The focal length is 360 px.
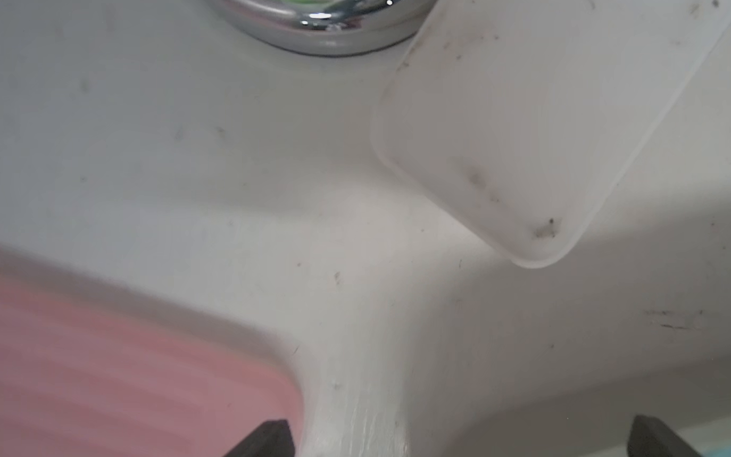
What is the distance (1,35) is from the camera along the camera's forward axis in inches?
7.18

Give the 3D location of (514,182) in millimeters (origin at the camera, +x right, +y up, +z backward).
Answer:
(55, 16, -123)

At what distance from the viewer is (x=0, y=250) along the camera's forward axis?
19.3 cm

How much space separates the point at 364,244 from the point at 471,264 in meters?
0.051

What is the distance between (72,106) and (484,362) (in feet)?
0.717

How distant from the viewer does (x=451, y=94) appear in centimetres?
12.4

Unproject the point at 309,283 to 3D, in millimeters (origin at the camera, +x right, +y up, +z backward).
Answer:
(-24, -24, -175)

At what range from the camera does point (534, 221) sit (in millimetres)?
124

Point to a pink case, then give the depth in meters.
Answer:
(41, 369), 0.197 meters

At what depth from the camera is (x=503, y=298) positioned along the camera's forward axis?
162mm

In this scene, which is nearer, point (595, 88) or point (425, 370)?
point (595, 88)

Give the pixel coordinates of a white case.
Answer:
(538, 106)

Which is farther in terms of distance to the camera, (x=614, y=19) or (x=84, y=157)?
(x=84, y=157)

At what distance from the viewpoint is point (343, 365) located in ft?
0.575

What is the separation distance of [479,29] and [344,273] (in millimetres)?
112

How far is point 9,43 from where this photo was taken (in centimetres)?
18.2

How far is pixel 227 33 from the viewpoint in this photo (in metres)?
0.168

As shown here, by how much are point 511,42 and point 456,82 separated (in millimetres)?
24
